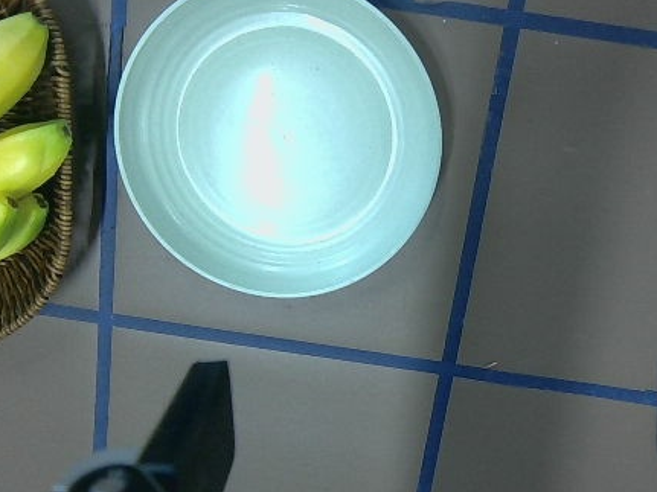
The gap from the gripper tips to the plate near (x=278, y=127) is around 12 inches.
